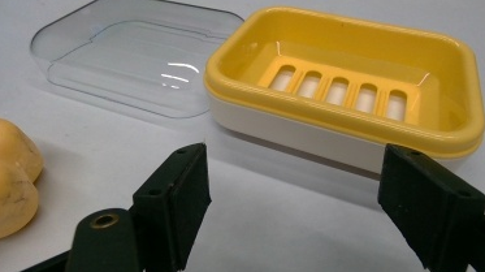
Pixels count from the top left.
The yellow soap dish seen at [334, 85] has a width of 12.4cm.
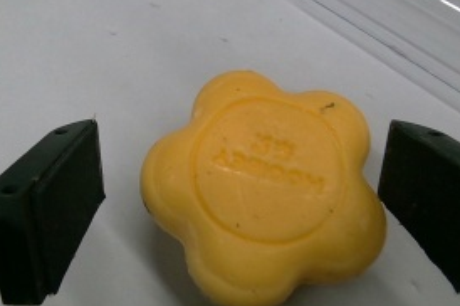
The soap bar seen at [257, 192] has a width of 5.9cm.
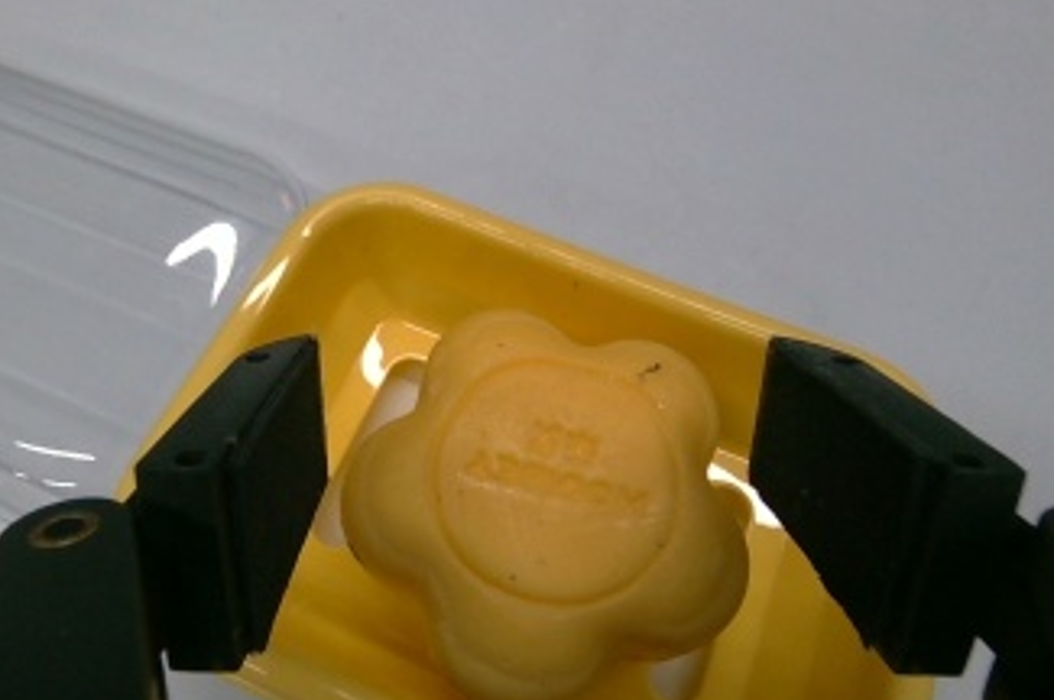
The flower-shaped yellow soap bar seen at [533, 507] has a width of 5.7cm.
